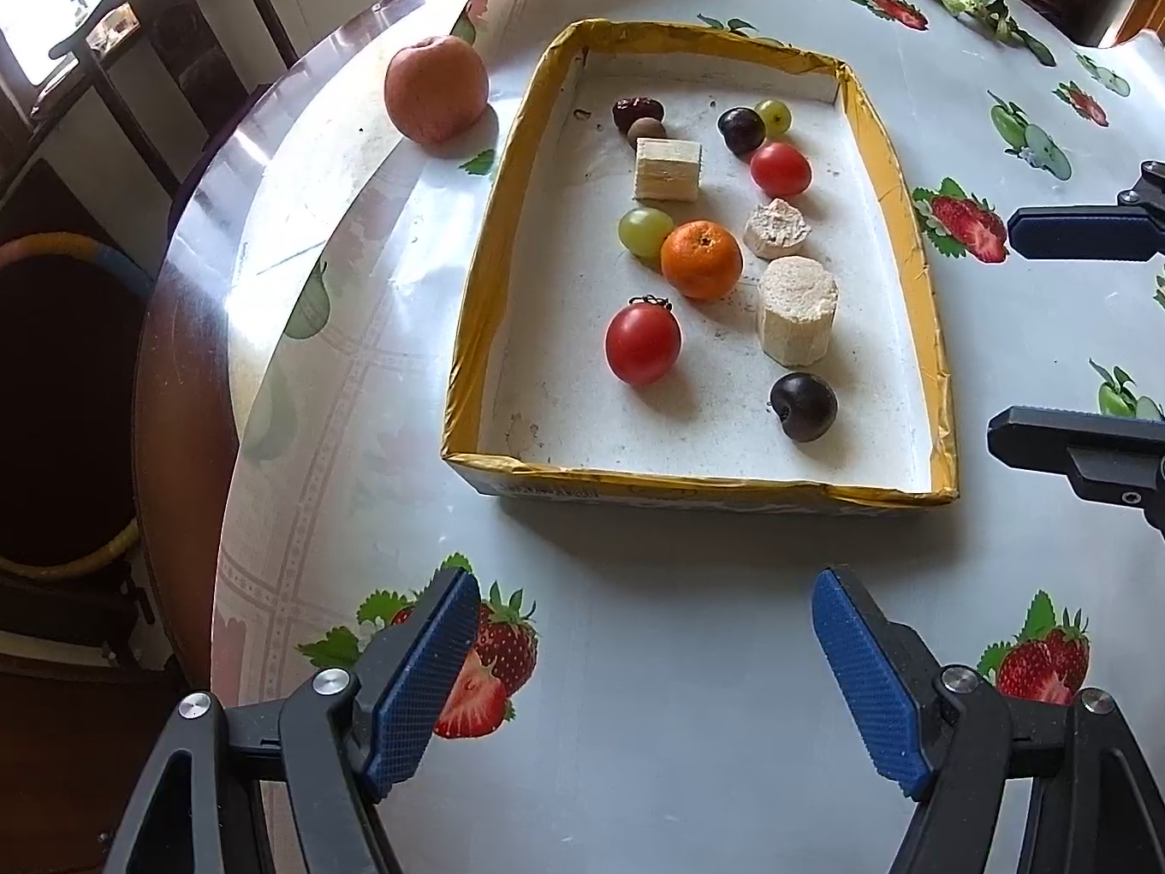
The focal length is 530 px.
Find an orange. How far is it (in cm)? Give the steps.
Pixel: (702, 258)
Edges: (660, 259), (742, 259)
Span in pixels = 742 − 660 = 82 px
Physical span ≈ 3.5 cm
Distance = focal length × physical span ÷ span in pixels = 530 × 3.5 ÷ 82 = 22.6 cm
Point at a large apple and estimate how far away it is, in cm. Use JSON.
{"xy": [436, 77], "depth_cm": 24.0}
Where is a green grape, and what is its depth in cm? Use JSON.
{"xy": [644, 228], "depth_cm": 22.5}
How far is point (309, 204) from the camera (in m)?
0.31
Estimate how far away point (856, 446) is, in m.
0.21
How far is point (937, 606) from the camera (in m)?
0.18
